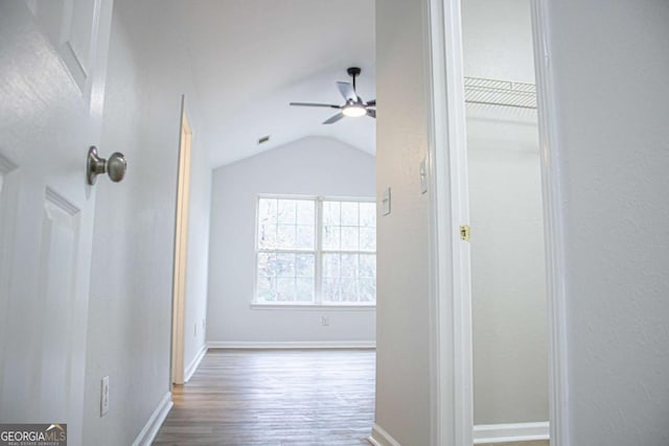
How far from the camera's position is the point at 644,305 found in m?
0.84

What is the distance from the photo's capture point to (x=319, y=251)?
19.9ft

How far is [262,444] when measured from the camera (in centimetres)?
221

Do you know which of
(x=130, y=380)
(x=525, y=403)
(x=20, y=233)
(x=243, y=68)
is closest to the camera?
(x=20, y=233)

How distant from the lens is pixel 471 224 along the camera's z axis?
2.37 m

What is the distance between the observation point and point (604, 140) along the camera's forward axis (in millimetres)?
927

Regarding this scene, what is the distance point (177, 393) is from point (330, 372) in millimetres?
1444

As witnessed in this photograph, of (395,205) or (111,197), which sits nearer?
(111,197)

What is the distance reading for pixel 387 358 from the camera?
7.09 feet

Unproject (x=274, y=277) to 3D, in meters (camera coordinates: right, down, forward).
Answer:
(-0.81, 0.73, 5.98)

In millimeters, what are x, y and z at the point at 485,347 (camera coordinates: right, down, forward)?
(771, 635, 2279)

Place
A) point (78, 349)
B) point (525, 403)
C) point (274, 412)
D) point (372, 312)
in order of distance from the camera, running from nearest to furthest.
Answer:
point (78, 349) < point (525, 403) < point (274, 412) < point (372, 312)

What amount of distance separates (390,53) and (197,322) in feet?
11.1

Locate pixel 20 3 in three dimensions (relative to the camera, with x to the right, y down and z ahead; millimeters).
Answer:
(-343, -240, 488)

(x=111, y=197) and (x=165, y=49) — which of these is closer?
(x=111, y=197)

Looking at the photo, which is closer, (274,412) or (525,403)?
(525,403)

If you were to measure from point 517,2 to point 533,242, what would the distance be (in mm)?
1390

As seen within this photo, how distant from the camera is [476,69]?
2.46 meters

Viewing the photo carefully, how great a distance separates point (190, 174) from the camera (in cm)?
371

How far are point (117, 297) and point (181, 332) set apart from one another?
6.70ft

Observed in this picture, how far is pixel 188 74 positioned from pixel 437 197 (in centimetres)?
236

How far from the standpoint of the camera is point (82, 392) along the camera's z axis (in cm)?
79

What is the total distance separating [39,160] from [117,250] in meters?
1.16
